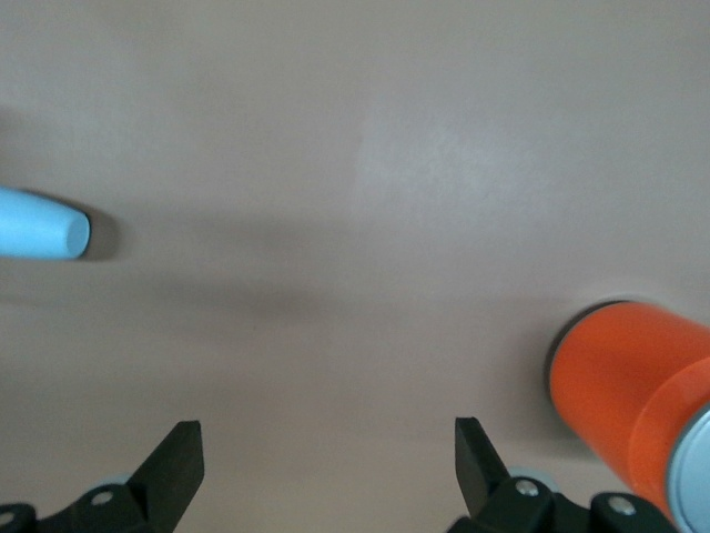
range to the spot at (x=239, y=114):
47 cm
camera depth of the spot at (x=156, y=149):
48 cm
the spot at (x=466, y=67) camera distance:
46 cm
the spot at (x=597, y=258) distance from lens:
50 cm
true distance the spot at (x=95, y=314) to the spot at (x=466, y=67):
51 cm
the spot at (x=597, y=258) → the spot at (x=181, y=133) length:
50 cm
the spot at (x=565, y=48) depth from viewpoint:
46 cm
